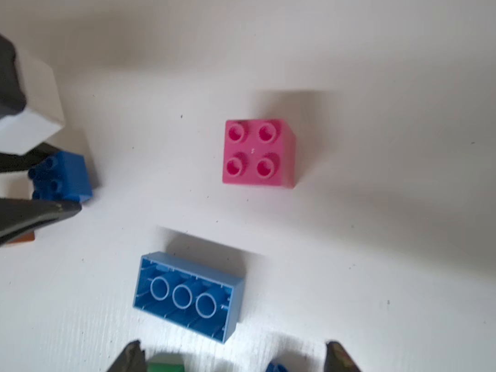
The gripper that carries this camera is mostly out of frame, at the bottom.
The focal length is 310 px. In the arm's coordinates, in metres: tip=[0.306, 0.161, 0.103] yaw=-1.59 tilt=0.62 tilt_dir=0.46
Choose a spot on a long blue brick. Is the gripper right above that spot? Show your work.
Long blue brick: pixel (188, 295)
Spot straight below the gripper: (282, 293)
Offset right in the image ≈ -0.054 m
Offset up in the image ≈ -0.002 m
Image right, in the arm's axes = (cos(yaw), sin(yaw)) = (cos(-1.59), sin(-1.59)) = (-0.019, -1.000)
Image up, in the arm's axes = (-sin(yaw), cos(yaw)) = (1.000, -0.019)
Move = offset right × image right + offset up × image up = -0.054 × (-0.019, -1.000) + (-0.002) × (1.000, -0.019) = (-0.001, 0.054) m
New position = tip + move = (0.306, 0.161) + (-0.001, 0.054) = (0.305, 0.215) m
Distance to move = √((-0.001)² + 0.054²) = 0.054 m
Lined up (within 0.02 m)? 0.054 ≥ 0.02, so no
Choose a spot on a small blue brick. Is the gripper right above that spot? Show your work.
Small blue brick: pixel (60, 177)
Spot straight below the gripper: (282, 293)
Offset right in the image ≈ -0.146 m
Offset up in the image ≈ 0.065 m
Image right, in the arm's axes = (cos(yaw), sin(yaw)) = (cos(-1.59), sin(-1.59)) = (-0.019, -1.000)
Image up, in the arm's axes = (-sin(yaw), cos(yaw)) = (1.000, -0.019)
Move = offset right × image right + offset up × image up = -0.146 × (-0.019, -1.000) + 0.065 × (1.000, -0.019) = (0.068, 0.145) m
New position = tip + move = (0.306, 0.161) + (0.068, 0.145) = (0.374, 0.306) m
Distance to move = √(0.068² + 0.145²) = 0.160 m
Lined up (within 0.02 m)? 0.160 ≥ 0.02, so no
